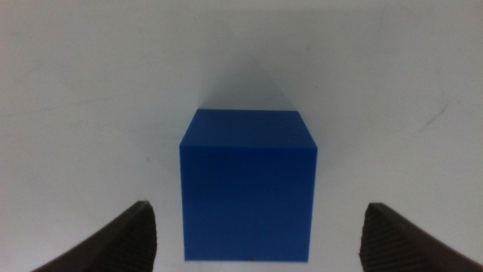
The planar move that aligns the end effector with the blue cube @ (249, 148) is 0.4cm left and 2.1cm up.
